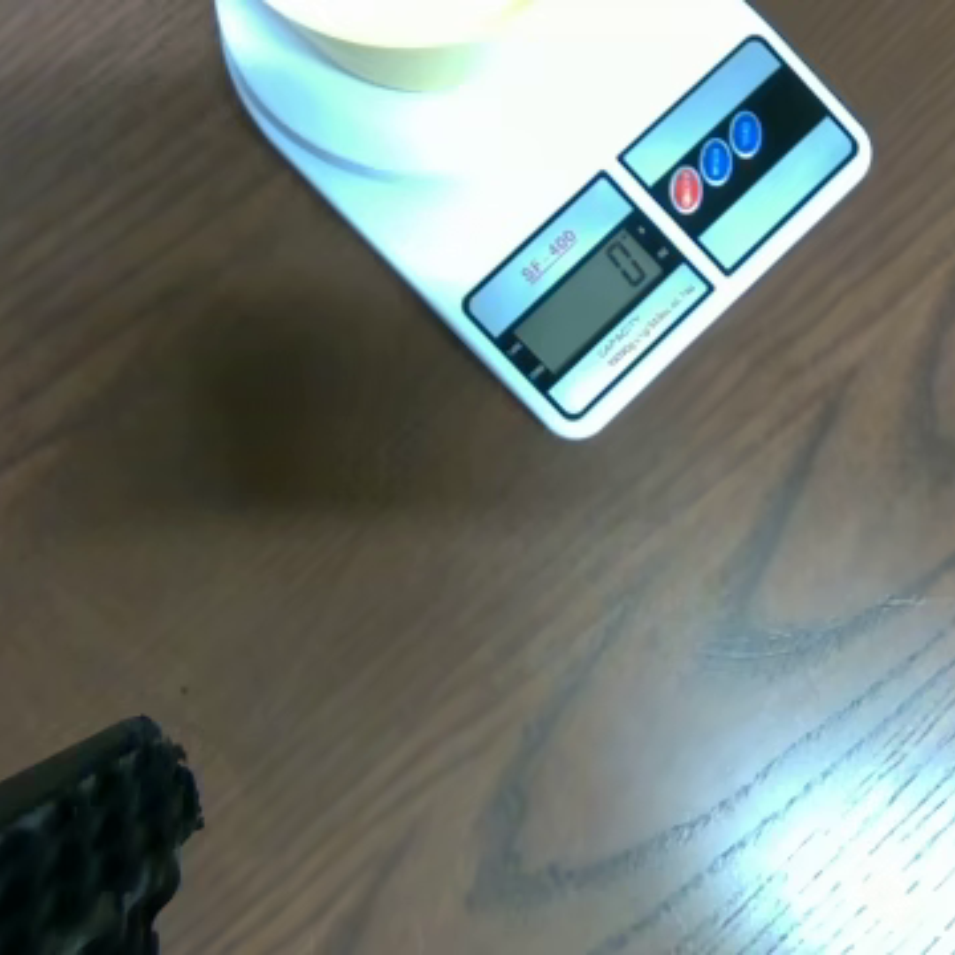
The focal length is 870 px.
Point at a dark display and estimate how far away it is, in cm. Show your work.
Position in the image: (619, 274)
Endpoints: (533, 351), (643, 251)
Size in pixels = √((643 − 533)² + (351 − 251)²) = 149 px
True size ≈ 5.0 cm
Distance = focal length × true size / size in pixels = 870 × 5.0 / 149 = 29.2 cm
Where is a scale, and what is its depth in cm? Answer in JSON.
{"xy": [582, 194], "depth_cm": 28.8}
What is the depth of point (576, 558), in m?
0.297
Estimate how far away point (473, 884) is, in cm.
28.4
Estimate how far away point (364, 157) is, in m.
0.279
